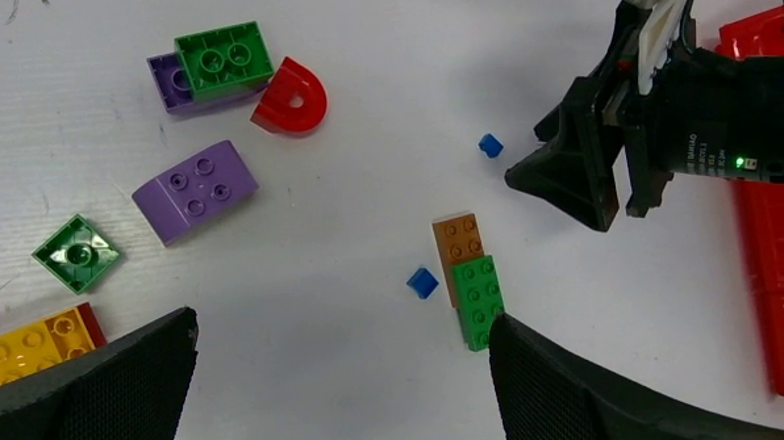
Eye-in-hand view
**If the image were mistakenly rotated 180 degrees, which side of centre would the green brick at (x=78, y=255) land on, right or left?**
Right

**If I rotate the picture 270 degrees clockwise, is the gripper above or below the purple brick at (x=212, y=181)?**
Above

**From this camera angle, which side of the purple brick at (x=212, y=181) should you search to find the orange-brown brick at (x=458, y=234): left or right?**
Right

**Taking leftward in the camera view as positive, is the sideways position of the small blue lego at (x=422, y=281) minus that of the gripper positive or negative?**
Negative

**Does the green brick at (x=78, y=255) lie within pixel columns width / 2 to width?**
No

